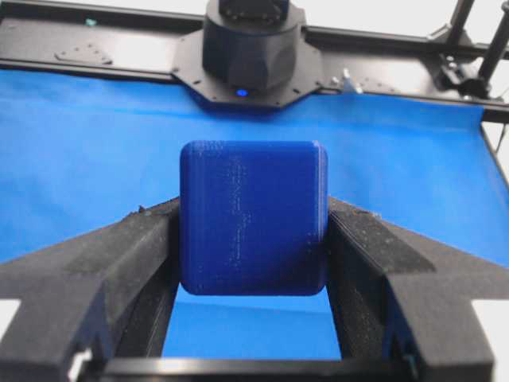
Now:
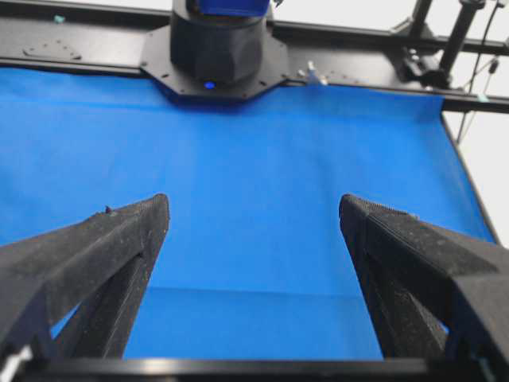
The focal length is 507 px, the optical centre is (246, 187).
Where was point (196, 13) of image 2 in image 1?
[229, 17]
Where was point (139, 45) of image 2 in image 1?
[171, 51]
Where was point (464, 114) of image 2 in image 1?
[503, 126]
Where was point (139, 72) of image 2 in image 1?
[171, 78]
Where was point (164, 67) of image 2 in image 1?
[196, 73]
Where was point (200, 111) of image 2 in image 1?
[231, 119]
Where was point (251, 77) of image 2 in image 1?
[284, 84]
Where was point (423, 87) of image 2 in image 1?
[461, 96]
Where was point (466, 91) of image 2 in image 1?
[505, 101]
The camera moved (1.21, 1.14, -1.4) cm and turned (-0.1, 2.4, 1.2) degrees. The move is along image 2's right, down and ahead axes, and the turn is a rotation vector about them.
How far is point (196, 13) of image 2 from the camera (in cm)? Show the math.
Match in image 1: (229, 17)
Lens distortion: small
Corrected for the turn = (229, 17) rotated by (0.1, -2.4, -1.2) degrees = (204, 16)
Parallax in x = 204 − 196 = 8 px, too small to triangulate
Depth by eye ≈ 62.6 cm
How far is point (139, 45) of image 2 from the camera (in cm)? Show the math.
Match in image 1: (171, 51)
Lens distortion: small
Corrected for the turn = (171, 51) rotated by (0.1, -2.4, -1.2) degrees = (146, 51)
Parallax in x = 146 − 139 = 7 px, too small to triangulate
Depth by eye ≈ 74.7 cm
